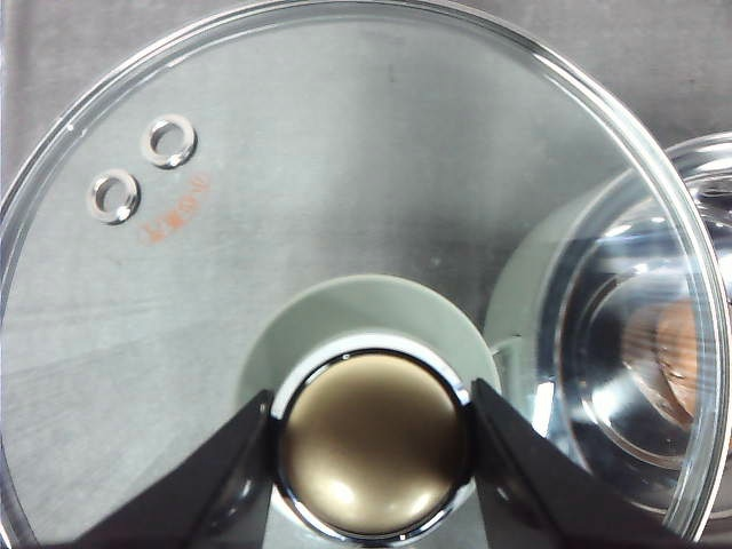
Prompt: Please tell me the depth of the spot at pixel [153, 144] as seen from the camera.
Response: around 43.4 centimeters

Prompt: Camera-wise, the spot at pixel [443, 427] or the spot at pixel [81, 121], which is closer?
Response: the spot at pixel [443, 427]

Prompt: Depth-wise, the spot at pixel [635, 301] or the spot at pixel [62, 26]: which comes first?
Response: the spot at pixel [635, 301]

